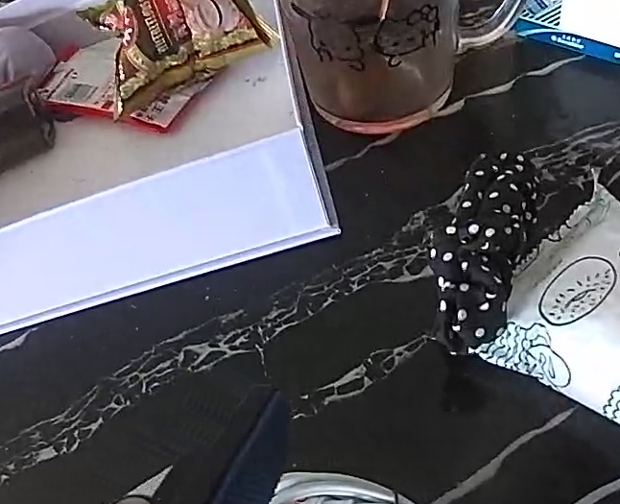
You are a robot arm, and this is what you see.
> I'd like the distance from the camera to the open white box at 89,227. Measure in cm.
About 21.9 cm
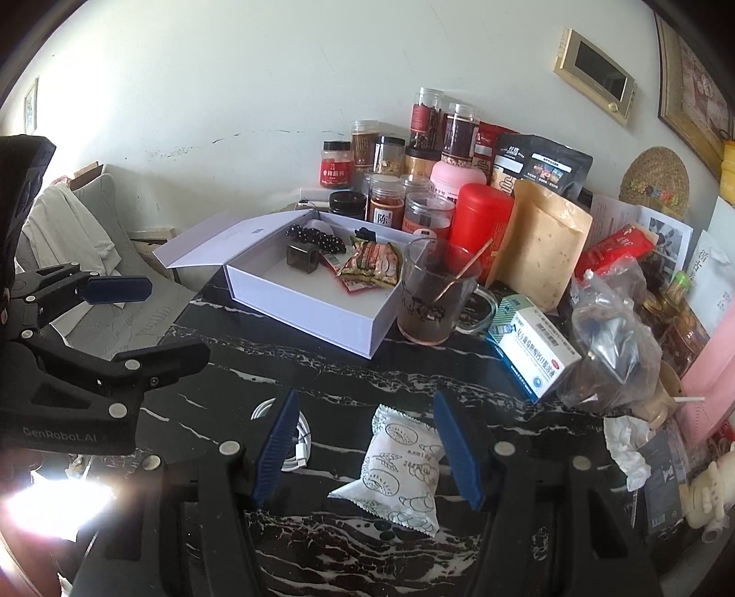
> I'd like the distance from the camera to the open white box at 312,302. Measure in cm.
About 31.0 cm
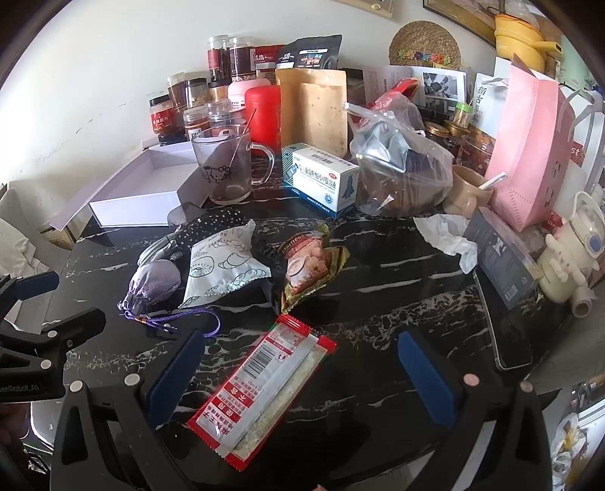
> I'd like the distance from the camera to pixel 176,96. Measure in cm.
About 43.9 cm
